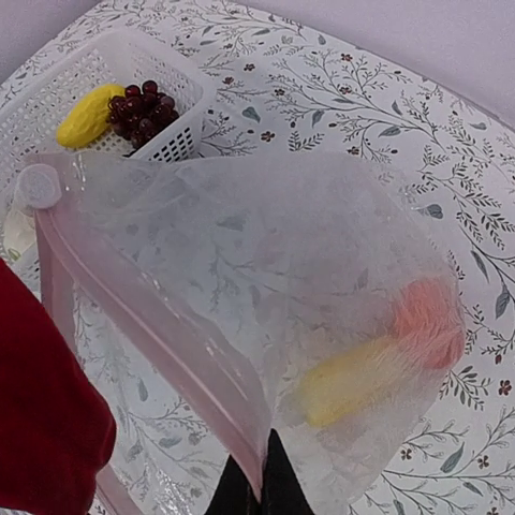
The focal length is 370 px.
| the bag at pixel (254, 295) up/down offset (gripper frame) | down 10.4 cm |
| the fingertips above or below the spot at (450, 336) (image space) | below |
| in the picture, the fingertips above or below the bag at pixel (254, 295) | below |
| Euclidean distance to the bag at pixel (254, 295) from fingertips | 27.2 cm |
